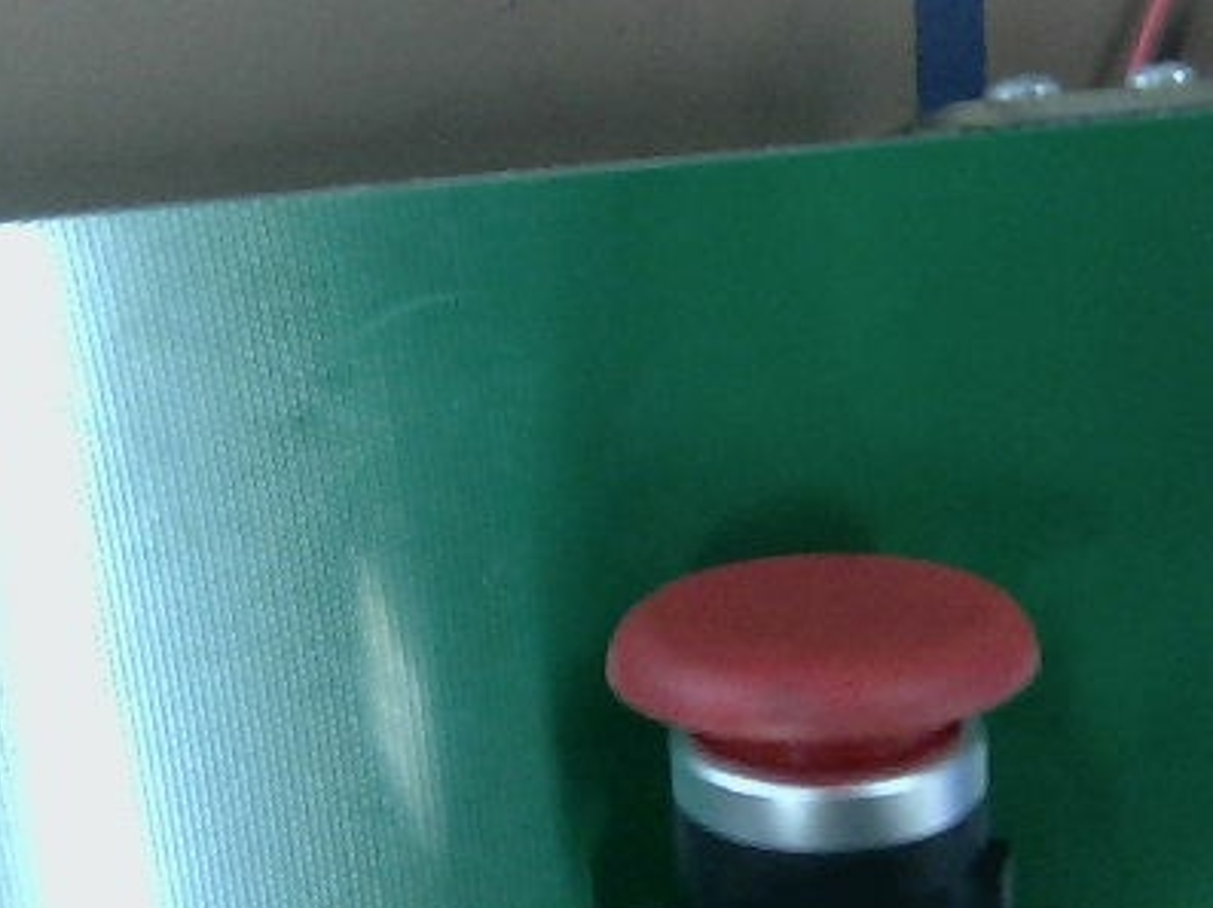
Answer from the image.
the red button at (820,668) span (centimeters): 4
the red button at (820,668) range from camera (centimeters): 13
